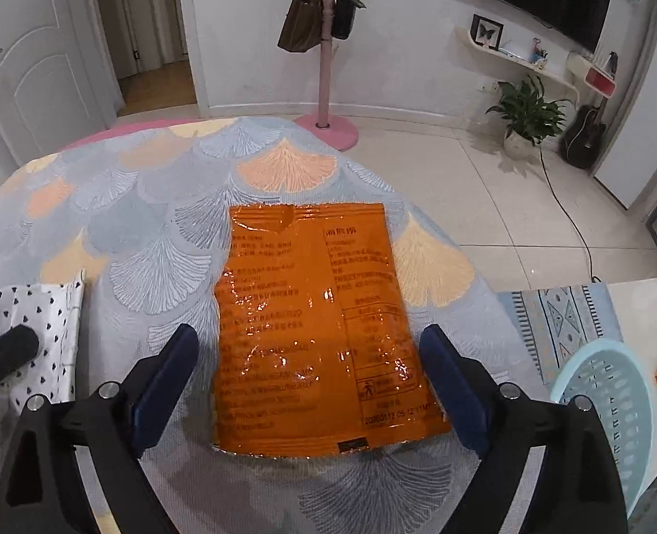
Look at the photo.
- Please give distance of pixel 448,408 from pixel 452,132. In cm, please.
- 183.4 centimeters
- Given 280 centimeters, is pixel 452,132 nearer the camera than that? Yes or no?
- yes
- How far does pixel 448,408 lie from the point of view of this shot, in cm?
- 8.3 centimeters
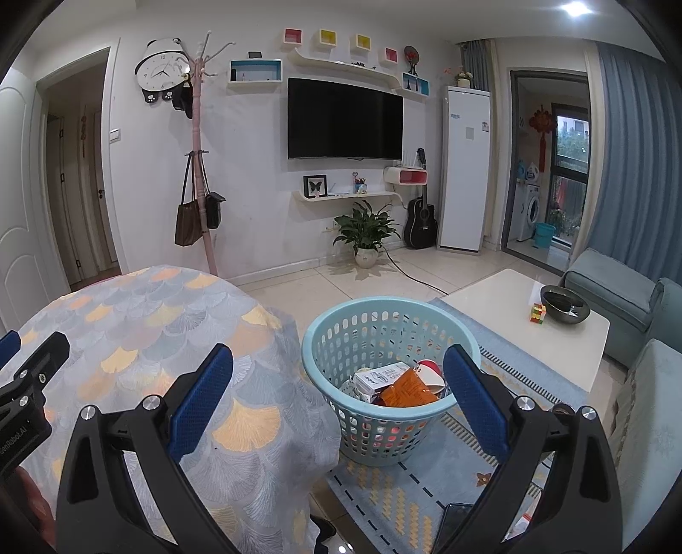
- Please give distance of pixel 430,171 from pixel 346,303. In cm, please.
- 250.4 centimeters
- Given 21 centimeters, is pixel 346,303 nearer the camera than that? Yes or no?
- no
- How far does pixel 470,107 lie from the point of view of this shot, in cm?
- 190.5 centimeters
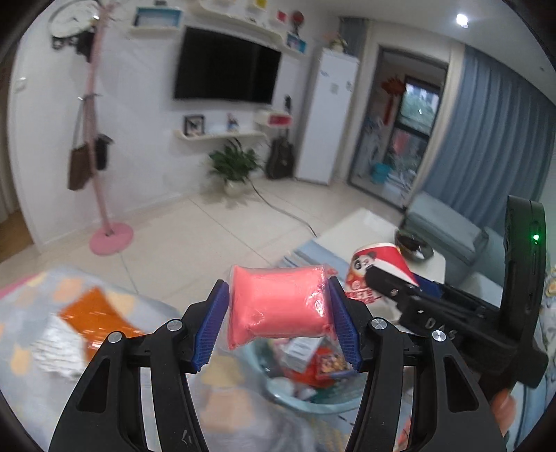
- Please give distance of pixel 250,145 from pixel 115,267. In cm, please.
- 171.2 centimeters
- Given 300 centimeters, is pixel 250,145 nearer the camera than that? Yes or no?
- yes
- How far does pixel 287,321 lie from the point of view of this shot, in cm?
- 10.1 centimeters
